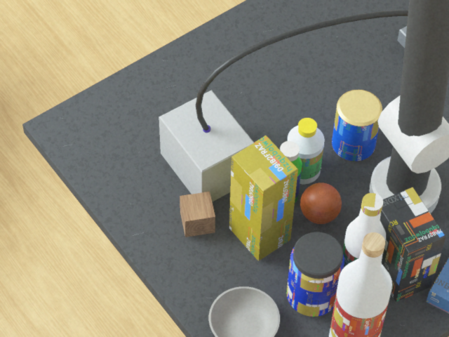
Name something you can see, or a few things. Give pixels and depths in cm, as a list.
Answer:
- can [356, 125]: 212.4 cm
- bowl [244, 314]: 204.5 cm

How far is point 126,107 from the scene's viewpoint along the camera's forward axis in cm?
226.9

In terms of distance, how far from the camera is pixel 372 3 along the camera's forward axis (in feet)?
7.905

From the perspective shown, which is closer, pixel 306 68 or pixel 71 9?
pixel 306 68

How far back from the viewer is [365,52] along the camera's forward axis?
7.693ft

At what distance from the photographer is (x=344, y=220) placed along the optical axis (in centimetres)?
214.8

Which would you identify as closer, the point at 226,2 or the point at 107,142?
the point at 107,142

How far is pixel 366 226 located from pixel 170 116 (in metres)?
0.397

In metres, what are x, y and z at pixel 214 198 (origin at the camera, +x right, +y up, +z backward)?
(-0.017, -0.049, -2.157)

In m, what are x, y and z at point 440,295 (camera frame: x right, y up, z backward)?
(0.334, -0.196, -2.031)

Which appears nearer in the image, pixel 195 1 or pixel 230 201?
pixel 230 201

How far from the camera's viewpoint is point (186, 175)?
214.5 cm

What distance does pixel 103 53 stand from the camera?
3311 mm

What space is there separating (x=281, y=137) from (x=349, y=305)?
1.495ft

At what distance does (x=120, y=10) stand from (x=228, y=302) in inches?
59.24

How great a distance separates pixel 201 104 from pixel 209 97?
0.020 meters

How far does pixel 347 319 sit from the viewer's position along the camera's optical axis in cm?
189.7

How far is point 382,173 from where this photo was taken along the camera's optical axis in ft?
7.082
